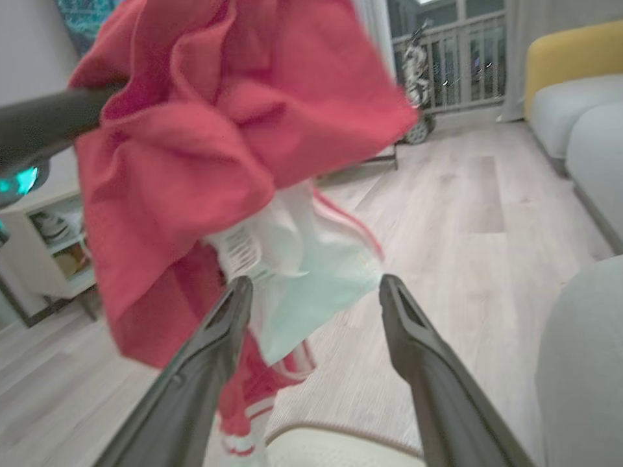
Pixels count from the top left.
### Give me the direct distance from the point at (x=526, y=321) to the point at (x=529, y=142). Use metres. Leave out the unit.
1.96

### Verify: the point at (x=526, y=321) has smaller depth from the camera than the point at (x=436, y=244). (Y/N)
Y

### Camera distance of the point at (x=516, y=31), in metres? Leave out the unit.
2.82

### Let me know the depth of the point at (x=532, y=240). Use metres. Leave out the unit.
1.13

### quick q: the point at (x=529, y=142) farther from cam than the point at (x=26, y=377)? (Y/N)
Y

### Can you measure the point at (x=516, y=31) to the point at (x=532, y=240), in metres? Leave out the unit.
2.70

